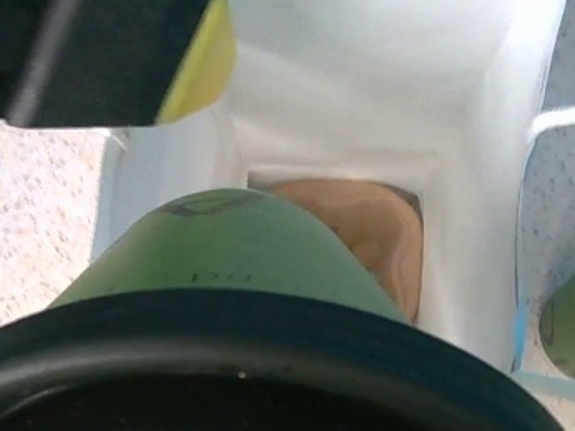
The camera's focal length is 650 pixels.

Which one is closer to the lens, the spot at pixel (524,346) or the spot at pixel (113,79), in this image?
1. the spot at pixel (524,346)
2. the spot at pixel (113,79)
2
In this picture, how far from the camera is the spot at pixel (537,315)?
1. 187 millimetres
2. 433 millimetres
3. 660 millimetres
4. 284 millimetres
2
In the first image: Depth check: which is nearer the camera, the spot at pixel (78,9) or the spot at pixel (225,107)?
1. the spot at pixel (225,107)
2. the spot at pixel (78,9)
2
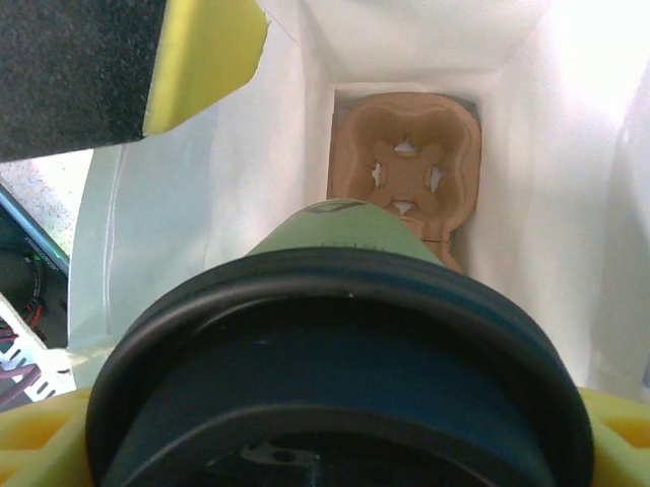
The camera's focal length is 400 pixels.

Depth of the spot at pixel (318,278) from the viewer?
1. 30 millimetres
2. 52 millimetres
2
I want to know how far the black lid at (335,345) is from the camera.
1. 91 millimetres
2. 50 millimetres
2
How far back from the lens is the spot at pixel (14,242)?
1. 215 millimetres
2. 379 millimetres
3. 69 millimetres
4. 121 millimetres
2
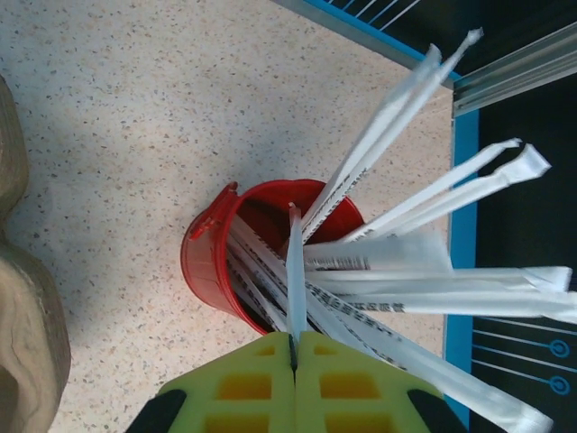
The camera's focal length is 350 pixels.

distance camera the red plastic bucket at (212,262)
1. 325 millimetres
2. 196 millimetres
2
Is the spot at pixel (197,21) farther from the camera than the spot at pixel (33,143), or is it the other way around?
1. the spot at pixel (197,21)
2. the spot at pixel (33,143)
1
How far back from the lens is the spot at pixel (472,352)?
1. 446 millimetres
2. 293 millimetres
1
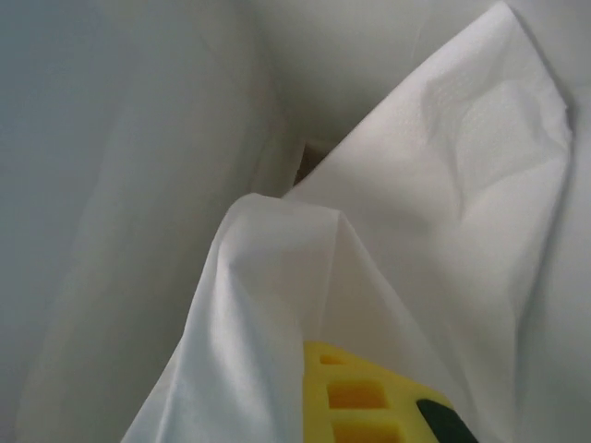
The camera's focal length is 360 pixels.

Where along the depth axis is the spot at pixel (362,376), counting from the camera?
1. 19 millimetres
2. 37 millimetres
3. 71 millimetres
3
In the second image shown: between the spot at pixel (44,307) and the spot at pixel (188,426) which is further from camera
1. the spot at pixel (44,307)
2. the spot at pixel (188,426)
1
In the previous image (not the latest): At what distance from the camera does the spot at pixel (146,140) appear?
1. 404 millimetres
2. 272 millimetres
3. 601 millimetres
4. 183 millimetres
2
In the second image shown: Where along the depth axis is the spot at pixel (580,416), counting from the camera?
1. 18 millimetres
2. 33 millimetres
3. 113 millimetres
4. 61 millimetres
4
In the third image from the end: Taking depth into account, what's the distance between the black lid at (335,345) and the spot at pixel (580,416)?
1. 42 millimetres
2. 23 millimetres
1
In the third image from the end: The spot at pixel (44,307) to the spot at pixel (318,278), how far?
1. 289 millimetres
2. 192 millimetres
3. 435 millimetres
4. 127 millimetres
3
